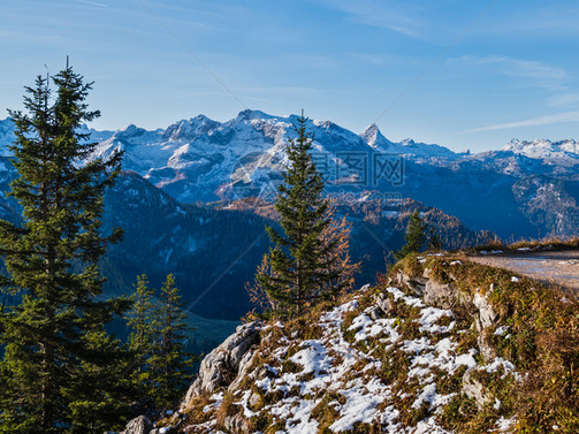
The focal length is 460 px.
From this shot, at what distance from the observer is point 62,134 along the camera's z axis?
2166 centimetres

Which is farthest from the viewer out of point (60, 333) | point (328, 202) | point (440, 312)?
point (328, 202)

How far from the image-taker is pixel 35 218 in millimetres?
22107

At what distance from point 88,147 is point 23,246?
550cm

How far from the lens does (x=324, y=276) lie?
3413cm

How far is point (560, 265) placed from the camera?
65.2ft

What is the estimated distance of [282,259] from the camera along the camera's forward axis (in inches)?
1322

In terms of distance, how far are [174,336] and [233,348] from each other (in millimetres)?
23895

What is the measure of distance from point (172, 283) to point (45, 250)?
21.7 m

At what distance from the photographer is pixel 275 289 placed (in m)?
34.1

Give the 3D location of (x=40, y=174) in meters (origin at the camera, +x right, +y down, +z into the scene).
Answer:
(-11.17, -1.99, 21.44)

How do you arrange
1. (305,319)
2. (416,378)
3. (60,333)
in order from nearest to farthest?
(416,378), (305,319), (60,333)

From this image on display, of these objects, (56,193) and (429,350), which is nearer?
(429,350)

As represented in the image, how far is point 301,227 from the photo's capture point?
1310 inches

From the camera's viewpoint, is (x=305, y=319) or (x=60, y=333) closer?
(x=305, y=319)

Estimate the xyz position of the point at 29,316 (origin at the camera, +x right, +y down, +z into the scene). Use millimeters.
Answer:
(-11209, 4208, 21126)

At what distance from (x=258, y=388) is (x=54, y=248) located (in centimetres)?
1199

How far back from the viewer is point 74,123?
2220cm

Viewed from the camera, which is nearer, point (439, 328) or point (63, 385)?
point (439, 328)

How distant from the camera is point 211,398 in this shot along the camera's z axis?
57.4 feet

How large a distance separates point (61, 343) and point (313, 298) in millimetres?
16556

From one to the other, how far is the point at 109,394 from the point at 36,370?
143 inches

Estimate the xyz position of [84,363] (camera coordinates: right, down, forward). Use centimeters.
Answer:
(-971, 689, 2330)
